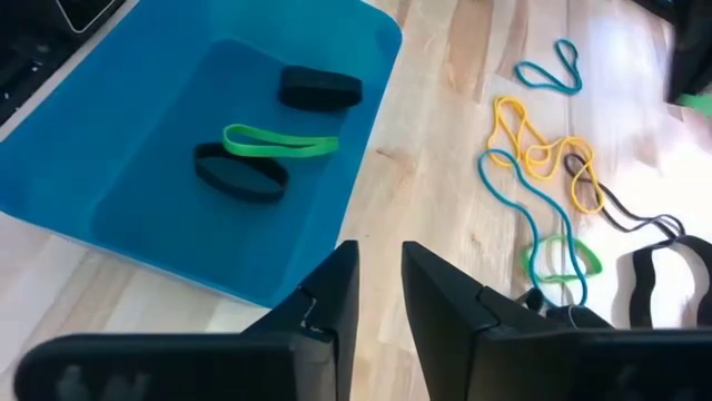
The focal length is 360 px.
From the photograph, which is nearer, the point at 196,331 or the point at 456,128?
the point at 196,331

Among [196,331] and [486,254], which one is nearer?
[196,331]

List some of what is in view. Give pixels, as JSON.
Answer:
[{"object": "green band", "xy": [279, 142]}]

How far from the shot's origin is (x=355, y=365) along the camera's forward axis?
201 mm

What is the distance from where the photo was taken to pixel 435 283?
0.248 ft

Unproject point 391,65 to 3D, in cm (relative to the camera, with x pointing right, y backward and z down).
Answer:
(2.2, -21.9, -8.1)

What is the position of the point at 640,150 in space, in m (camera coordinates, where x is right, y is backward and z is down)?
(0.293, -0.368, -0.049)

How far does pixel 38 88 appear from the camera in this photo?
20.5 centimetres

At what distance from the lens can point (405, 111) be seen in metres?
0.287

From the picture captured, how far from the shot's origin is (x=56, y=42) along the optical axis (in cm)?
21.4

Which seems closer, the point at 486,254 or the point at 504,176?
the point at 486,254

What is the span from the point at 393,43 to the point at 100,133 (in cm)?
16.7

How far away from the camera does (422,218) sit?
25.2 centimetres

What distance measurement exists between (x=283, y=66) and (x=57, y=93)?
0.150 meters

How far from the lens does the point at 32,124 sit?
0.135 metres

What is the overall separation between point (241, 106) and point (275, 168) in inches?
2.16

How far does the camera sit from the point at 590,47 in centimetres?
41.9
